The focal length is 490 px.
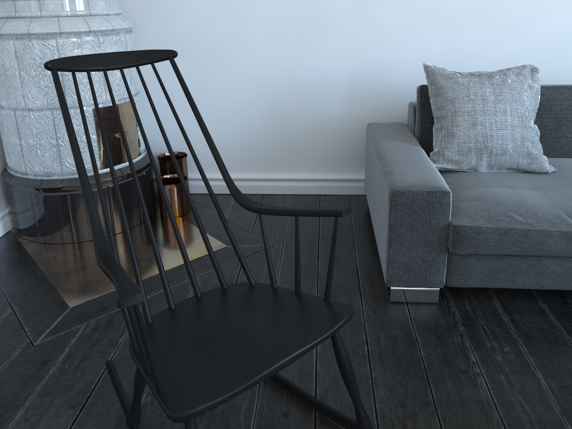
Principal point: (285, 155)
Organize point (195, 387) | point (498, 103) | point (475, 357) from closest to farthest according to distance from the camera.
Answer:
point (195, 387) < point (475, 357) < point (498, 103)

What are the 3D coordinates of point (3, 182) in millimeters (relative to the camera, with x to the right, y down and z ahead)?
(-1493, 140, 2601)

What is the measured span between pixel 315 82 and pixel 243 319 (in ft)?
5.91

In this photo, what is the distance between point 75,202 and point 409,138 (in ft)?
5.44

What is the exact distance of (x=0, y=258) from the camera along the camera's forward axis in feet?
7.65

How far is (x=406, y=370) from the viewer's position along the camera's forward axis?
1.58m

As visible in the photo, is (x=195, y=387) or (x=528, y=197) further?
(x=528, y=197)

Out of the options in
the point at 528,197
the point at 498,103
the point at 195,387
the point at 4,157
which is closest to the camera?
the point at 195,387

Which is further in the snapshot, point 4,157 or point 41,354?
point 4,157

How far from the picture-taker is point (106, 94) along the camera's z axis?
239 cm

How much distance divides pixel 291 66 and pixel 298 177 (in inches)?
26.3

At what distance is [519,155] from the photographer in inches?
84.2

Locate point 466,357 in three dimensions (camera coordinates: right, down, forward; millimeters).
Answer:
(597, 667, 1624)

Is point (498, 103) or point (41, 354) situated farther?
point (498, 103)

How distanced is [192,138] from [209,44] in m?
0.57

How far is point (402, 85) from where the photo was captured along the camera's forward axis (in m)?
2.79

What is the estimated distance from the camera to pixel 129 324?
1148mm

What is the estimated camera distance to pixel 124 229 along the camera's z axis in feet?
4.39

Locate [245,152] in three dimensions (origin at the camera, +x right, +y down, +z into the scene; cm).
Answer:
(-25, -2, 299)

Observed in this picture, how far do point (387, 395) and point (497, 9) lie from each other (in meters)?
2.08

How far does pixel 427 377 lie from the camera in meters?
1.55

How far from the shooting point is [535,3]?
261 cm

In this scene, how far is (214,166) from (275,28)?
908 mm
